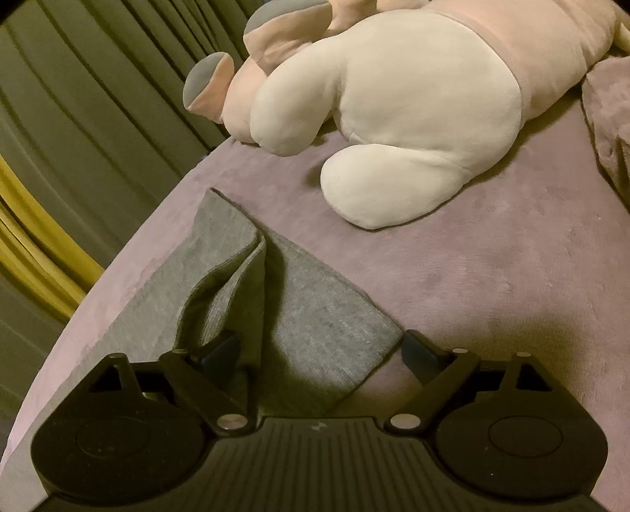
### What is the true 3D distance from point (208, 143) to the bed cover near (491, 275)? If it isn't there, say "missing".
Roughly 57.7 inches in a straight line.

